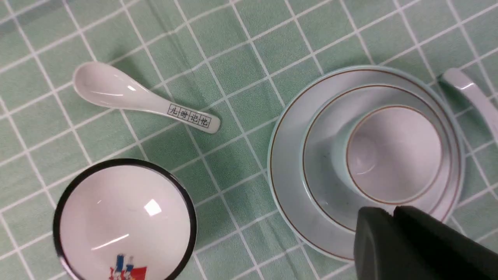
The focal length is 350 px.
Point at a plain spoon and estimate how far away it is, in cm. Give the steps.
Pixel: (106, 86)
Edges: (74, 73), (214, 132)
Size in pixels = sqrt((214 - 74)^2 + (132 - 73)^2) = 152 px
Physical size: about 12.6 cm
Depth = focal length * physical size / size in pixels = 350 * 12.6 / 152 = 29.0 cm
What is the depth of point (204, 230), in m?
0.326
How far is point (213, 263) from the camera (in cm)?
32.6
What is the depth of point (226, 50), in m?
0.322
